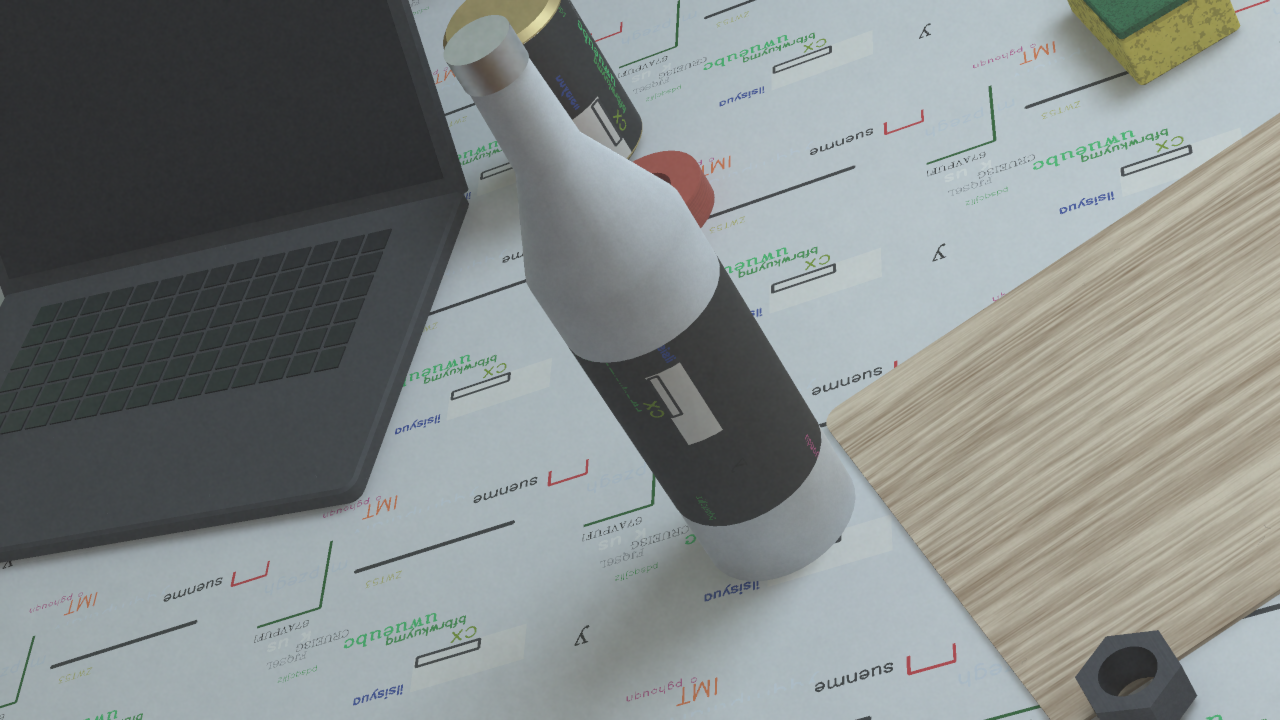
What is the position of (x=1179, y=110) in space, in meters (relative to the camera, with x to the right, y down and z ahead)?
(0.268, -0.124, 1.333)

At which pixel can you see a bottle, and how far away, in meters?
[659, 327], 1.133 meters

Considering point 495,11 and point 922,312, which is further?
point 495,11

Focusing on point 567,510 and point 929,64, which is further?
point 929,64

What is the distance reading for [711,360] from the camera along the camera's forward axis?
3.781 ft

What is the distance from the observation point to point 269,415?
1.485 meters

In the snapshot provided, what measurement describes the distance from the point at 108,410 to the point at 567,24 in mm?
356

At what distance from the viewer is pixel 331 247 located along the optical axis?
1575 mm

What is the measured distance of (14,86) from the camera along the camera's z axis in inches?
65.23

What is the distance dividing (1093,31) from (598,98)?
277 mm

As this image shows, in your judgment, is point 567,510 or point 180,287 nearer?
point 567,510

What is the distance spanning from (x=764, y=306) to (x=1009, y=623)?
285 mm

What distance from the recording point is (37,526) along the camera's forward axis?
1513 mm

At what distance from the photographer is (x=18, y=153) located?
65.83 inches

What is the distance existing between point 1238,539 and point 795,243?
35.4 centimetres

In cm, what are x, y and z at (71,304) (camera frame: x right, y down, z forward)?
(-35.3, -3.4, 166.5)

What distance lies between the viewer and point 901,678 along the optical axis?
1.153m

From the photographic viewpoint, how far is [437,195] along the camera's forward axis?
1563mm
